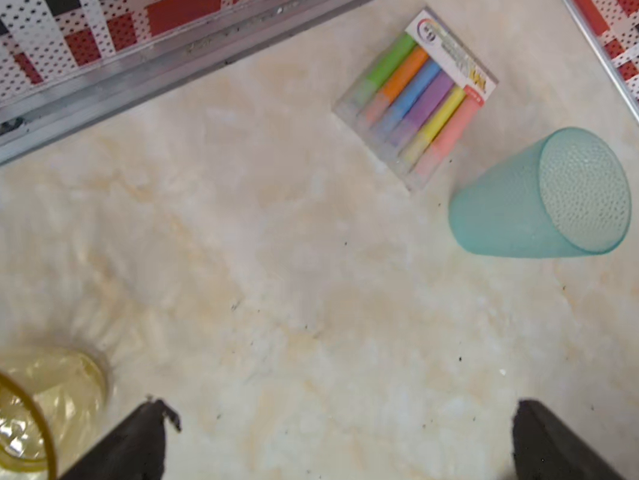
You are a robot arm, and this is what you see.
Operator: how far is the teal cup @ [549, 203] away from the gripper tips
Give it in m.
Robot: 0.206 metres
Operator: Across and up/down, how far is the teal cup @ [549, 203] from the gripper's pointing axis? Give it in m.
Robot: right by 0.130 metres, then down by 0.028 metres
